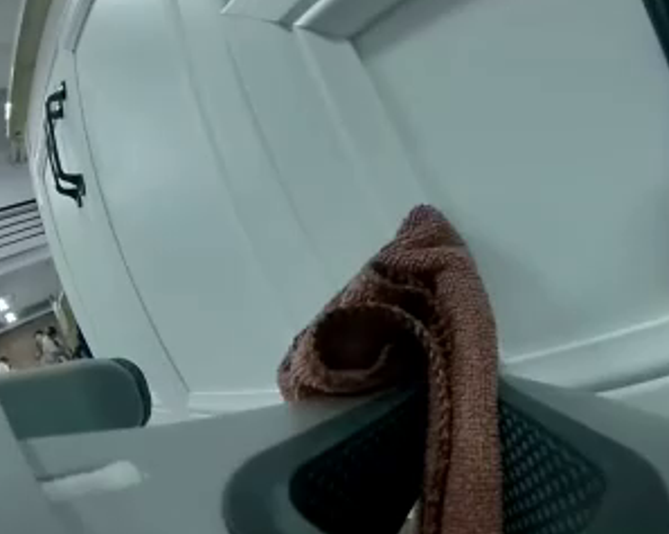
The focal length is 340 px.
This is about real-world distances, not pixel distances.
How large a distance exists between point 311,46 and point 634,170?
0.363 ft

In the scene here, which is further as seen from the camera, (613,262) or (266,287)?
(266,287)

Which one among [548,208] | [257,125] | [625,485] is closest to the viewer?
[625,485]

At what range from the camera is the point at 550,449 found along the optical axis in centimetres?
6.2

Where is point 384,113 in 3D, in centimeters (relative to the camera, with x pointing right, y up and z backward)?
(1.4, 4.8, -10.2)

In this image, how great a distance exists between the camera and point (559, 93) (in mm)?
68

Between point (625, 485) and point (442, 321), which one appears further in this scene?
point (442, 321)

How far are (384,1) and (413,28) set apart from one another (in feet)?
0.044

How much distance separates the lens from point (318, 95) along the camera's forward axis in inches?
4.38

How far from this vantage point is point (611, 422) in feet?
0.190

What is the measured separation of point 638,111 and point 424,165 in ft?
0.216

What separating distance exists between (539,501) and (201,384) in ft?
0.911

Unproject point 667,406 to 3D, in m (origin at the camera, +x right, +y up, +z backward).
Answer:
(0.102, -0.053, -0.074)

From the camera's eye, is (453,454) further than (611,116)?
Yes

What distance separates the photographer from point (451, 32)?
80mm

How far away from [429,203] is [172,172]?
169mm

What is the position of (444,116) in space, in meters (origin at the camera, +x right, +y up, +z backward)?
(0.031, 0.045, -0.091)

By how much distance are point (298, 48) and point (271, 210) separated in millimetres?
66

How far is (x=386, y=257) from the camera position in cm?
10.6

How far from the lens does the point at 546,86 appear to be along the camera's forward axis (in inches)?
2.74

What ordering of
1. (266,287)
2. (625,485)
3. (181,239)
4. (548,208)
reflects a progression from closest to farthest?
1. (625,485)
2. (548,208)
3. (266,287)
4. (181,239)

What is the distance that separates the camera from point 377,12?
9.0 centimetres

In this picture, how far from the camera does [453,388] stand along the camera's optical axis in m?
0.091
